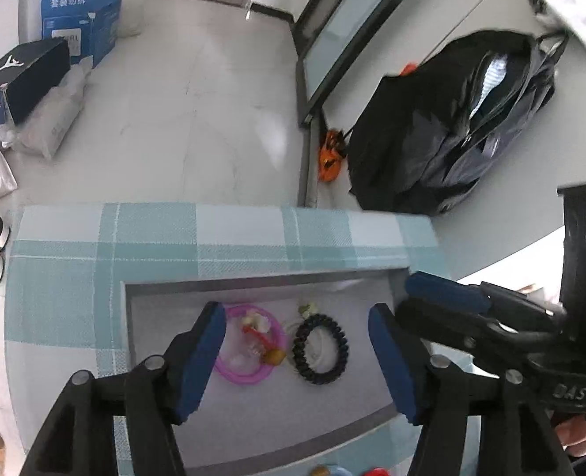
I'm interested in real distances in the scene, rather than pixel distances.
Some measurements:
Straight-line distance, point (x=206, y=159) to point (x=175, y=310): 689 mm.
Of point (x=200, y=336) and point (x=259, y=264), the one sitting further away is point (x=259, y=264).
Relative to the camera, point (x=175, y=310) sits at a depth of 153 mm.
distance from point (x=313, y=404) to point (x=96, y=85) is roughly 1119 mm
The 3D distance between point (x=359, y=130) and point (x=200, y=336) comes to 555 mm.
The depth at point (x=206, y=159) is 756 mm.
The camera is separated from point (x=359, y=130) by 541 mm.
